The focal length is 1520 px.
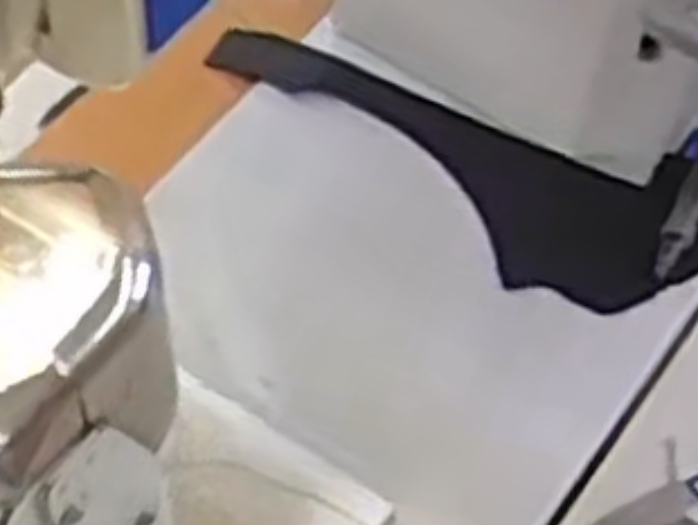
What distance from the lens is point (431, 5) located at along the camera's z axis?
0.534 metres

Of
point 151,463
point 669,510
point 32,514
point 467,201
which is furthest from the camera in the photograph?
point 467,201

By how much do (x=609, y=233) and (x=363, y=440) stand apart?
0.119 m

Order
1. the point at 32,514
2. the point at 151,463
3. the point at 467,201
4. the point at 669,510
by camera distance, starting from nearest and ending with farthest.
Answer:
the point at 32,514
the point at 151,463
the point at 669,510
the point at 467,201

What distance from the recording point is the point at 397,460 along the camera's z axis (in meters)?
0.479

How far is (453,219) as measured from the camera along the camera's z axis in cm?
54.4

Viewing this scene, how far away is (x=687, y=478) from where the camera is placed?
472 mm

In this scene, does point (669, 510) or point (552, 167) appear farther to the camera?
point (552, 167)

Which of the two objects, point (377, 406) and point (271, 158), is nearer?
point (377, 406)

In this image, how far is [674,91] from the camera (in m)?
0.555

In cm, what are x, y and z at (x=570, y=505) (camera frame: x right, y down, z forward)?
(7.0, 7.7, 47.6)

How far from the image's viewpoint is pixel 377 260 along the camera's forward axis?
54.1cm

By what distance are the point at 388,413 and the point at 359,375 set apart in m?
0.016

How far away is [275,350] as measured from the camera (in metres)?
0.490

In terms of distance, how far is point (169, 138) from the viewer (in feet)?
2.047

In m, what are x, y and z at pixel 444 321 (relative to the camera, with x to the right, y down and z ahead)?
(0.032, 0.020, 0.510)

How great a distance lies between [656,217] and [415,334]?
0.097 meters

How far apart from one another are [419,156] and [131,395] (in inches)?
10.61

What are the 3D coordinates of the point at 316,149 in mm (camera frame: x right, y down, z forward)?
(-12, -41, 557)

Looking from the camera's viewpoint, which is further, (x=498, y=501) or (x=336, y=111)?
(x=336, y=111)

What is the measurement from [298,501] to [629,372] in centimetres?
12.0

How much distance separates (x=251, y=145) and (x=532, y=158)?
102 millimetres

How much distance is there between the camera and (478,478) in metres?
0.482
